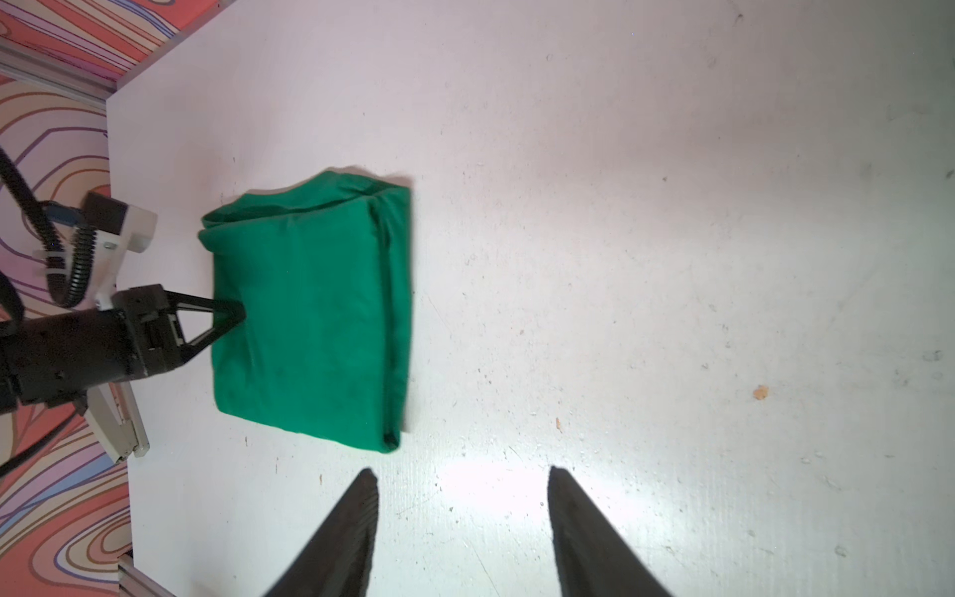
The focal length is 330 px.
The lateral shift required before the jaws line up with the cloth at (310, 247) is 13.9 cm to the left.
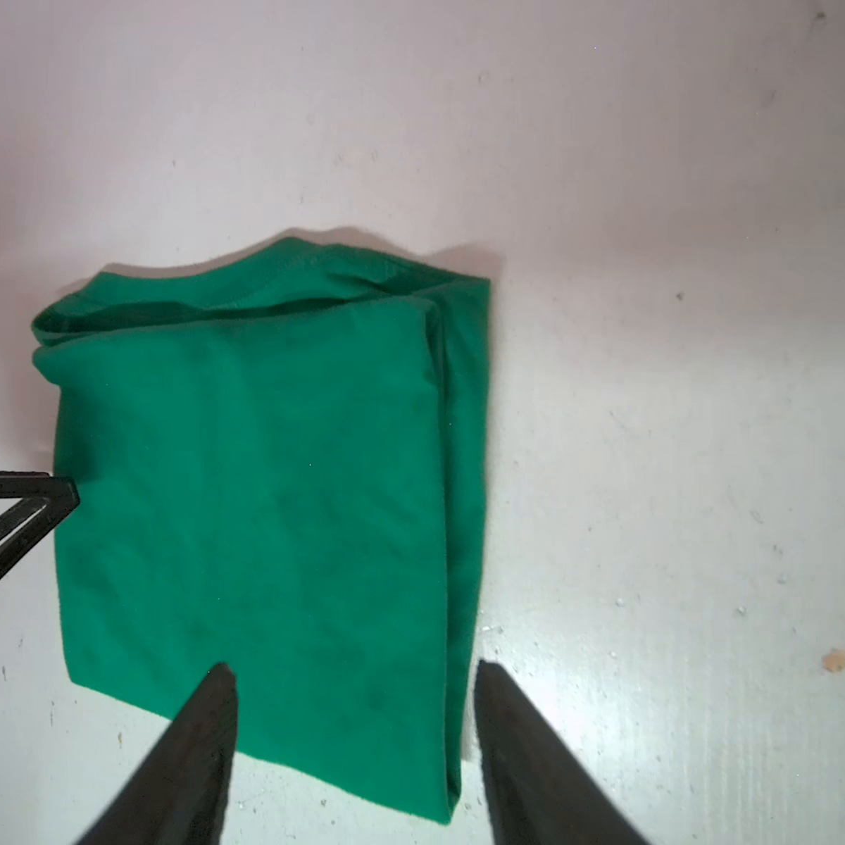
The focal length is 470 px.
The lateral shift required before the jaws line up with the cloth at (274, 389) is 3.4 cm to the left.
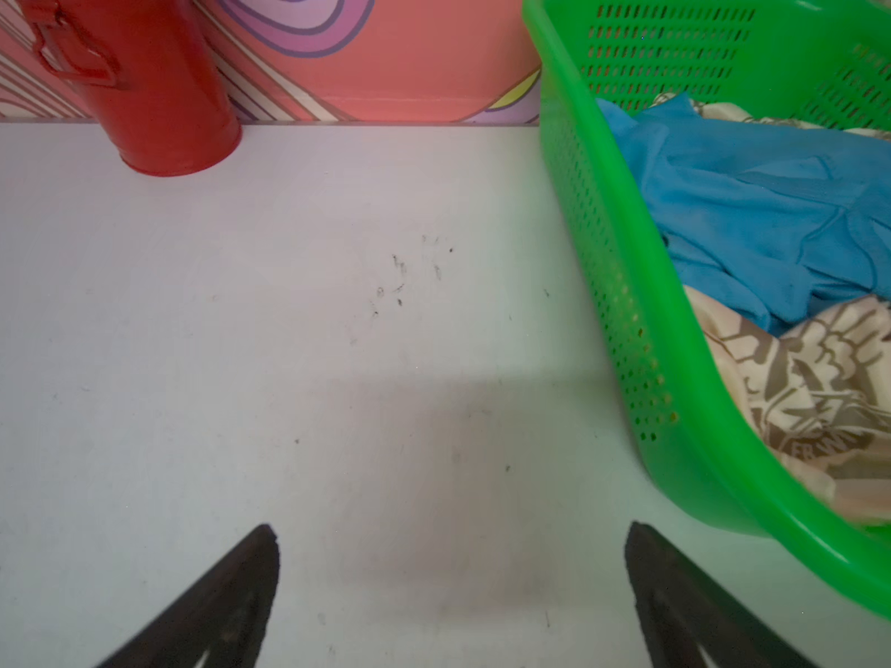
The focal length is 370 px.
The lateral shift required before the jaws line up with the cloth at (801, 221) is 18.7 cm to the right.
